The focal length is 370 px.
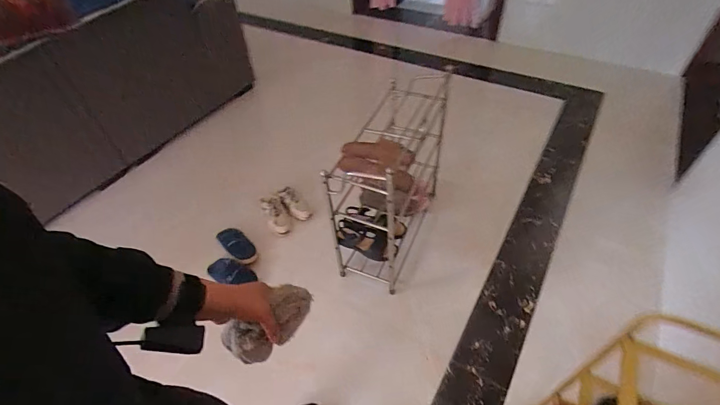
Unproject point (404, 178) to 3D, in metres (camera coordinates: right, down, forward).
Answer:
(0.126, -0.068, 1.054)

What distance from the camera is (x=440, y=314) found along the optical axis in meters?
1.286

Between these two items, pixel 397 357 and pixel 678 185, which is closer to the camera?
pixel 397 357

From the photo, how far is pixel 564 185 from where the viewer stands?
1.623 meters

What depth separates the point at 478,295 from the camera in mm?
1340

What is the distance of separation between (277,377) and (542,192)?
132.3 cm

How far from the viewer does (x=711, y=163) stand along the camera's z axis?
4.671 feet

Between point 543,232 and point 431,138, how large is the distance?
0.602 metres

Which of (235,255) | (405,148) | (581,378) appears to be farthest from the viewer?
(235,255)

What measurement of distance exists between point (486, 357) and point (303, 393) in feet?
1.945

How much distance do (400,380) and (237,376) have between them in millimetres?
513

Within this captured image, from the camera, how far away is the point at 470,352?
1204 millimetres

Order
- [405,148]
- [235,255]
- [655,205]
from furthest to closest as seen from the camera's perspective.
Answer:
[655,205] → [235,255] → [405,148]

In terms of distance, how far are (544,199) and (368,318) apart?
36.44 inches

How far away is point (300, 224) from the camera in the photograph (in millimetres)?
1523

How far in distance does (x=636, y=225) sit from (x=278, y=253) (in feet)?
4.984

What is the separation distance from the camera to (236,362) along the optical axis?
118.5 cm

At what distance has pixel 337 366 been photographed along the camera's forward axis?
1.213 metres

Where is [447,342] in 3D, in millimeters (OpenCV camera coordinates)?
(292, 463, 1227)

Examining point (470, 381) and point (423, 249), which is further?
point (423, 249)

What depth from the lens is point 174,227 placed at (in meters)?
1.674

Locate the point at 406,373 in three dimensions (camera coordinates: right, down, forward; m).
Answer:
(0.150, 0.546, 1.184)

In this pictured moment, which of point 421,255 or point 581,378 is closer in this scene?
point 581,378
